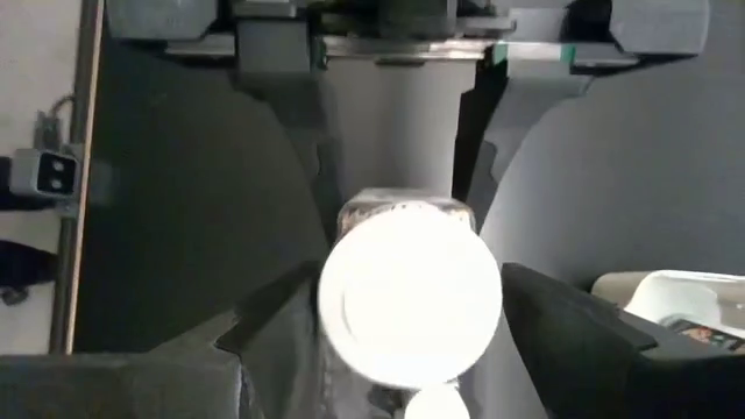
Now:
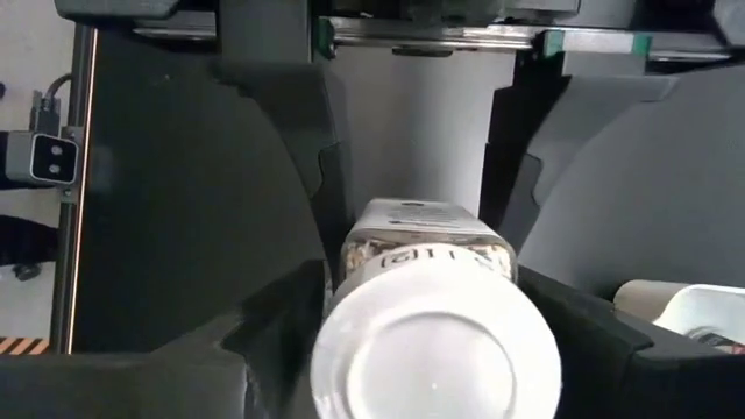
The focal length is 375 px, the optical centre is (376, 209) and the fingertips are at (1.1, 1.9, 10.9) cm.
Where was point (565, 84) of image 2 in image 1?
[505, 83]
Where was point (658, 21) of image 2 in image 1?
[579, 35]
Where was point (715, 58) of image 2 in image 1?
[627, 63]
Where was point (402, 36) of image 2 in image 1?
[380, 50]
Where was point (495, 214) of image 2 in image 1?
[463, 192]
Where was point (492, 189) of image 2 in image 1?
[460, 173]
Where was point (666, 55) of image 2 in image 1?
[591, 62]
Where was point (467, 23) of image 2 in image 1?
[430, 39]
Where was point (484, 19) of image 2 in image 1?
[442, 35]
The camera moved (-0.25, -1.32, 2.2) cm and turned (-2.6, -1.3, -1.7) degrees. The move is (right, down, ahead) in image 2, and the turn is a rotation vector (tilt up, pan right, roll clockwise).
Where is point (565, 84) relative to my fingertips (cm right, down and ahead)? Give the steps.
Match in image 1: (505, 83)
Lens distortion: small
With the camera's turn undone = (505, 83) rotated by (2.6, 1.3, 1.7) degrees = (521, 67)
Shift in x = 521 - 565 = -44 px
Pixels from centre = 521 - 376 = 145 px
Depth = (focal length * move right - pixels from centre * move ahead) / shift = (375 * (-0.25) - 145 * 2.2) / (-44) = (-93.75 - 319) / (-44) = -412.75 / (-44) = 9.4 cm
Right of the camera = (x - centre x) * depth / focal length = (565 - 376) * 9.4 / 375 = 4.7 cm
Down from the camera = (y - centre y) * depth / focal length = (84 - 209) * 9.4 / 375 = -3.1 cm
Offset = (right, down, depth) - fingertips = (4.7, -3.1, 9.4) - (1.1, 1.9, 10.9) = (3.6, -5.0, -1.5) cm
Would the fingertips close on that exact spot? no
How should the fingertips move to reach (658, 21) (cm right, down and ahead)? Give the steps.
Match in image 1: (579, 35)
Lens distortion: small
With the camera's turn undone = (579, 35) rotated by (2.6, 1.3, 1.7) degrees = (600, 18)
Shift in x = 600 - 658 = -58 px
Pixels from centre = 600 - 376 = 224 px
Depth = (focal length * move right - pixels from centre * move ahead) / shift = (375 * (-0.25) - 224 * 2.2) / (-58) = (-93.75 - 492.8) / (-58) = -586.55 / (-58) = 10.1 cm
Right of the camera = (x - centre x) * depth / focal length = (658 - 376) * 10.1 / 375 = 7.6 cm
Down from the camera = (y - centre y) * depth / focal length = (21 - 209) * 10.1 / 375 = -5.1 cm
Offset = (right, down, depth) - fingertips = (7.6, -5.1, 10.1) - (1.1, 1.9, 10.9) = (6.5, -7.0, -0.8) cm
Would the fingertips close on that exact spot? no
